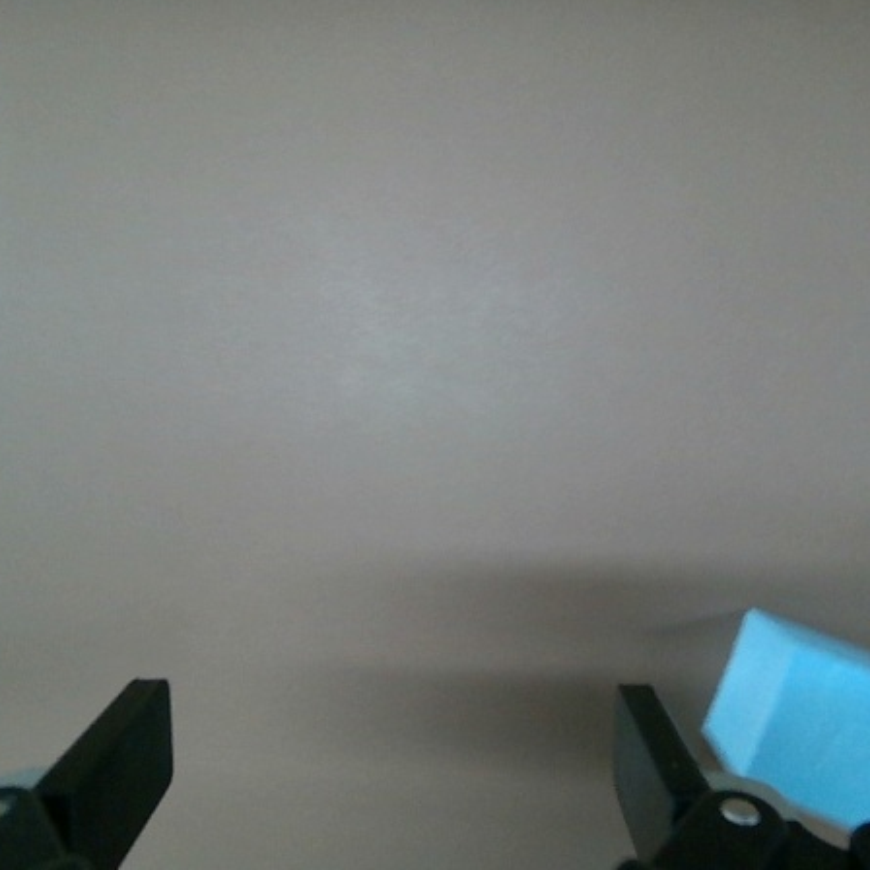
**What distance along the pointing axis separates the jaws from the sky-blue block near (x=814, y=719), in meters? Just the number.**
0.101

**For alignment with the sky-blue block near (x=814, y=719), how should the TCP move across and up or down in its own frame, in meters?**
right: 0.145 / down: 0.058

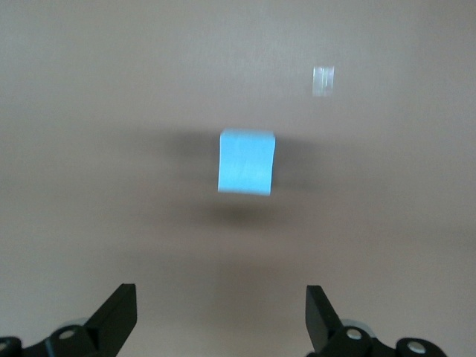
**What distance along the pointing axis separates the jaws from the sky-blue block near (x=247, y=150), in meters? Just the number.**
0.144

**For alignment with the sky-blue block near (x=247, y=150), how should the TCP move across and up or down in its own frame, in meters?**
right: 0.017 / up: 0.082

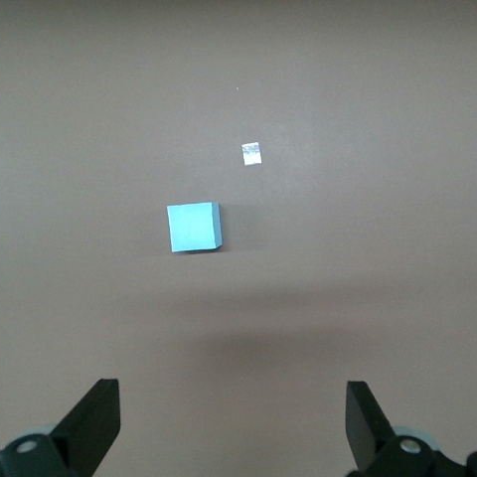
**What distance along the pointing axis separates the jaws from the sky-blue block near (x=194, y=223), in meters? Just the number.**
0.340

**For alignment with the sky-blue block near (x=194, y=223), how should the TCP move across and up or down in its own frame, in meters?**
left: 0.073 / up: 0.058

